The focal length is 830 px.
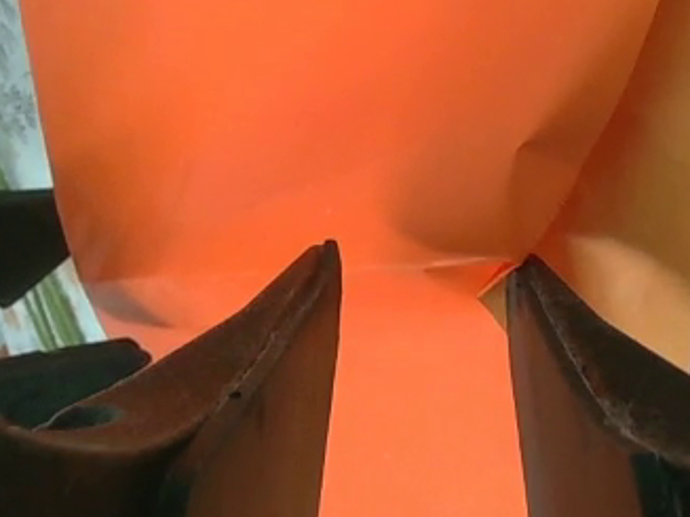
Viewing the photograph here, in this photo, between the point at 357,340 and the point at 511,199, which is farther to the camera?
the point at 357,340

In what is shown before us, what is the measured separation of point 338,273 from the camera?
14.8cm

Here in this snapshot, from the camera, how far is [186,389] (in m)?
0.088

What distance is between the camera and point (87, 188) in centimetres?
27.4

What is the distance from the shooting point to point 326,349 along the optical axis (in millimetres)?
135

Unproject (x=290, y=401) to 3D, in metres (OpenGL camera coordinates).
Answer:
(-0.006, -0.017, -0.103)

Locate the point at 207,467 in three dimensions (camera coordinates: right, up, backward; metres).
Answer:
(-0.010, -0.016, -0.068)

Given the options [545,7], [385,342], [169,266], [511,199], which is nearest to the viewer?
[545,7]

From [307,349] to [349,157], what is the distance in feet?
0.275

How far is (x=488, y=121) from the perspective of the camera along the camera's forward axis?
6.03 inches

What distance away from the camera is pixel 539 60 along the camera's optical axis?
5.47 inches

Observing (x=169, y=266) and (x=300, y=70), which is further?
(x=169, y=266)

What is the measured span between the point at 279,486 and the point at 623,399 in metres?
0.040

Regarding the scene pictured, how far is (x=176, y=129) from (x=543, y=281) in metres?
0.142

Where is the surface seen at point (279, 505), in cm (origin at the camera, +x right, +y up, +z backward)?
(-0.7, -2.8, -9.9)

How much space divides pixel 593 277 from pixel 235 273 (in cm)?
11.7

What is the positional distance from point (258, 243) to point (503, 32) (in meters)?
0.107

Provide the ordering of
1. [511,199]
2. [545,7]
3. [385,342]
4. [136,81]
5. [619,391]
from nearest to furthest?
1. [619,391]
2. [545,7]
3. [511,199]
4. [385,342]
5. [136,81]

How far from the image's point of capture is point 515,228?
0.160 m

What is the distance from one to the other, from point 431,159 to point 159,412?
0.330 ft

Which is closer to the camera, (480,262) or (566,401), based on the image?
(566,401)

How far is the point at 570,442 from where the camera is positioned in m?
0.085

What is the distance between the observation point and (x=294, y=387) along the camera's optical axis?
0.347 feet
